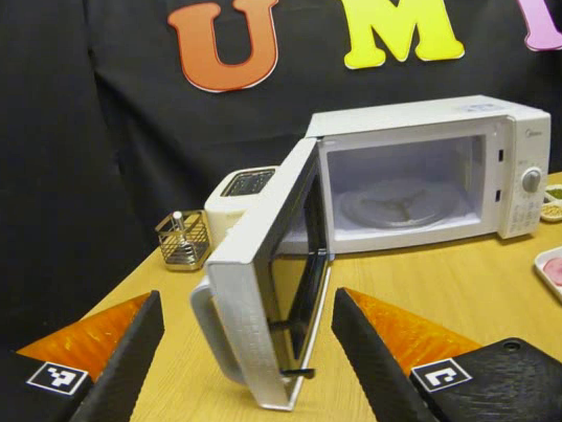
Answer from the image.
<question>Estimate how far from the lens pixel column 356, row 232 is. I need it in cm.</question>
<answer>About 58.5 centimeters.</answer>
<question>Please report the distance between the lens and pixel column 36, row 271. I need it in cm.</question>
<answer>68.9 centimeters from the camera.</answer>
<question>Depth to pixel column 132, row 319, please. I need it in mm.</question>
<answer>Looks like 119 millimeters.</answer>
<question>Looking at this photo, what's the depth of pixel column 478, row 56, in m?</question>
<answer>The depth is 0.706 meters.</answer>
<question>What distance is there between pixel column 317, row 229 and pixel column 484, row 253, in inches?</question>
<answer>About 11.5 inches, straight-line.</answer>
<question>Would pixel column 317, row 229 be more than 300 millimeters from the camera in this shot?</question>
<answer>yes</answer>
